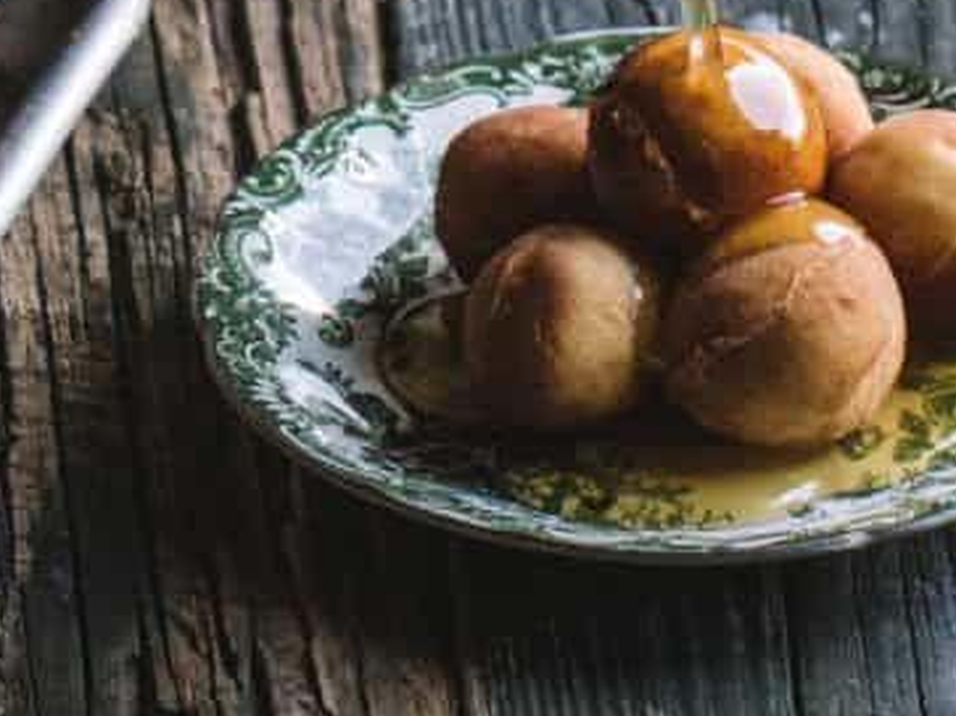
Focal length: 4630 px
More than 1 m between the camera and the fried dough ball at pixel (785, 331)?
nope
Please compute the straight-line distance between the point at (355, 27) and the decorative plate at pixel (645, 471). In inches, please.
8 in
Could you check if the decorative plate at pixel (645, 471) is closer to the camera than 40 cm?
nope
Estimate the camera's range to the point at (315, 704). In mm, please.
787 mm
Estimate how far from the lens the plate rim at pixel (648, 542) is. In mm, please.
772 mm
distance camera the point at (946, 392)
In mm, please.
816 mm
